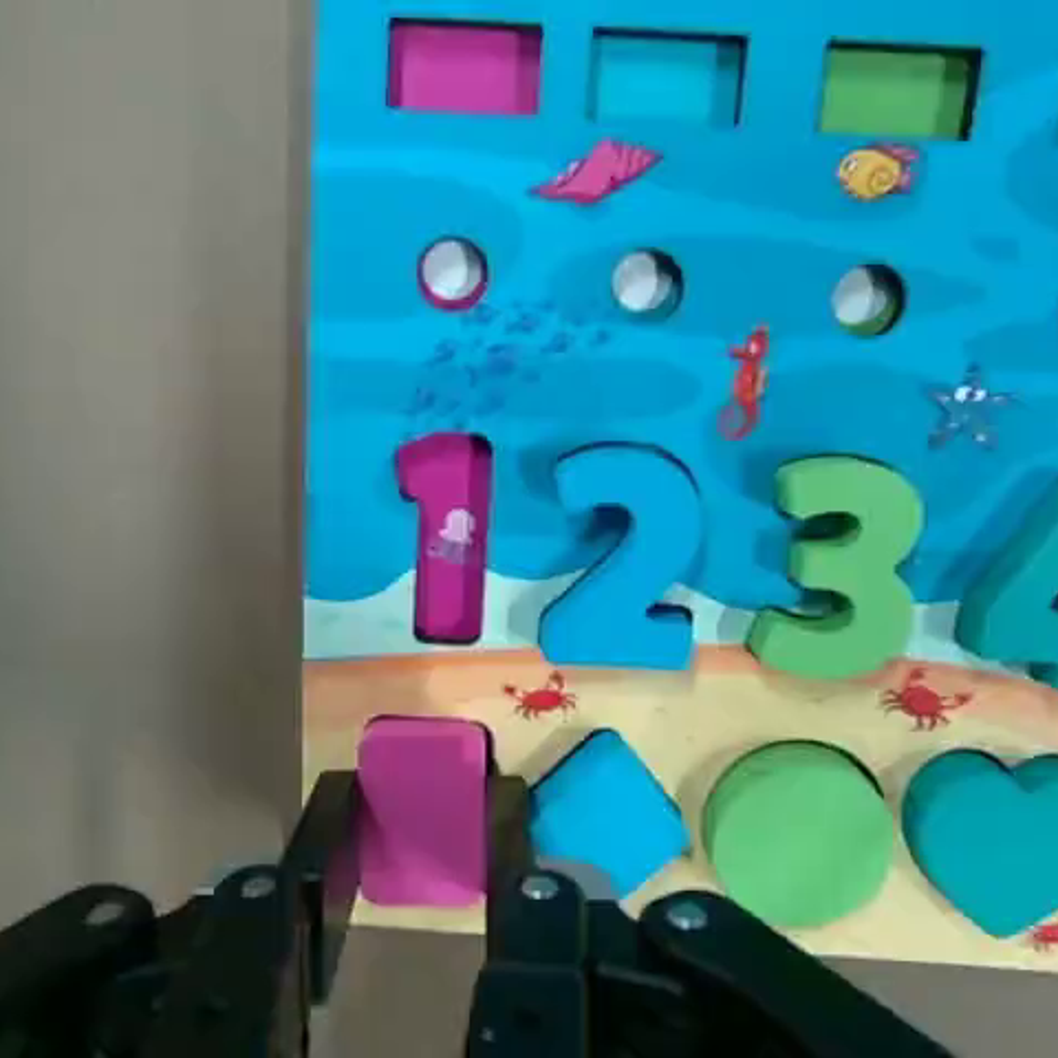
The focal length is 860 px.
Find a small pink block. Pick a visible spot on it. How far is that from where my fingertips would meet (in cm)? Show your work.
Where the fingertips would meet: pixel (428, 818), depth ≈ 15.6 cm
Small pink block: pixel (422, 765), depth ≈ 15.3 cm
Ahead = object depth − fingertip depth = 15.3 − 15.6 = -0.3 cm
Right of the fingertips ≈ -0.1 cm
Down from the fingertips ≈ -1.0 cm
Total distance = √(ahead² + right² + down²) = √((-0.3)² + (-0.1)² + (-1.0)²) = 1.0 cm
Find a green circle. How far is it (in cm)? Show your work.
Location: (794, 825)
Opposite edges: (757, 752), (839, 916)
Apparent size = √((839 − 757)² + (916 − 752)²) = 183 px
True size ≈ 3.8 cm
Depth = focal length × true size ÷ apparent size = 860 × 3.8 ÷ 183 = 17.9 cm
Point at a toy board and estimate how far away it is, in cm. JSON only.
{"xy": [741, 358], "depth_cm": 15.6}
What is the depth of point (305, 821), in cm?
12.9
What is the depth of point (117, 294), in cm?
16.0
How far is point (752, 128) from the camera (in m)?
0.149
